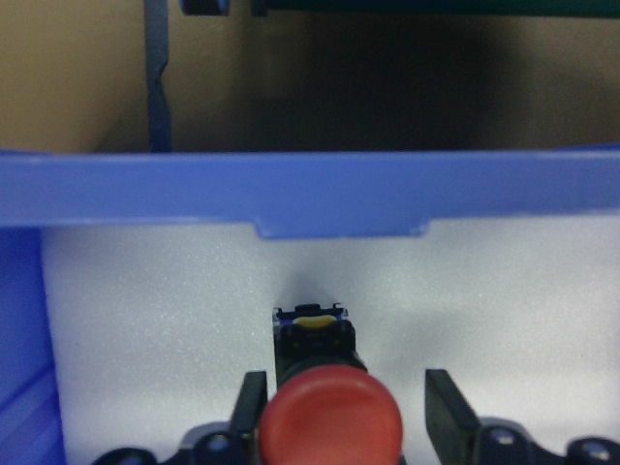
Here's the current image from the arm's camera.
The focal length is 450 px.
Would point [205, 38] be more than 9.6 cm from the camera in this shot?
Yes.
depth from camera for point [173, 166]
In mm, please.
It's about 74 mm away.
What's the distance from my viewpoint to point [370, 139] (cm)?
That's 20.7 cm.
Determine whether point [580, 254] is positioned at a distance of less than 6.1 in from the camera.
No.
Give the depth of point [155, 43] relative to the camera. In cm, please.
About 19.7 cm.
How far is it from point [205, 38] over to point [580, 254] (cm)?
Somewhere around 19.4 cm.
